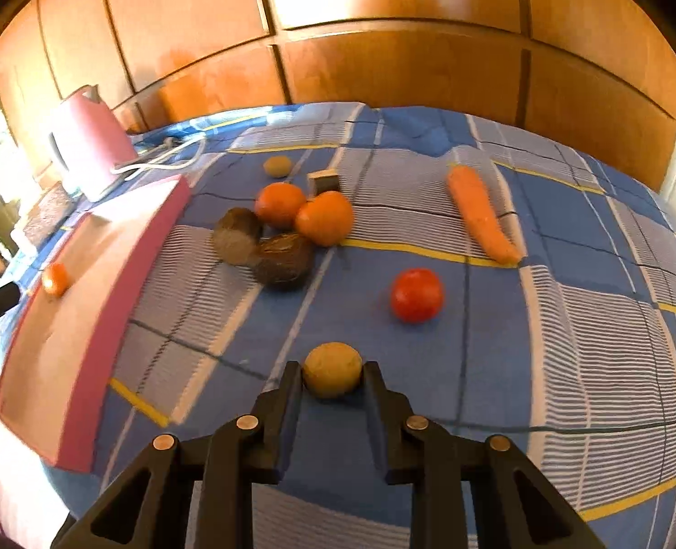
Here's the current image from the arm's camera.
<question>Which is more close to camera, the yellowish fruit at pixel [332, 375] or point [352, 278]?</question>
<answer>the yellowish fruit at pixel [332, 375]</answer>
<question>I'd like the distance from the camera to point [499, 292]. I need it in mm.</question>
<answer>152 millimeters</answer>
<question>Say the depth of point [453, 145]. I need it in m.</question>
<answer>0.261 meters</answer>
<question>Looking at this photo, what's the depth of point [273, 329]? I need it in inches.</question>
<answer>6.1 inches</answer>
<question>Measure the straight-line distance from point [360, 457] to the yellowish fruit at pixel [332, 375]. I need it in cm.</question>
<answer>4.1 centimeters</answer>
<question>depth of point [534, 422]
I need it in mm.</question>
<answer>95 millimeters</answer>
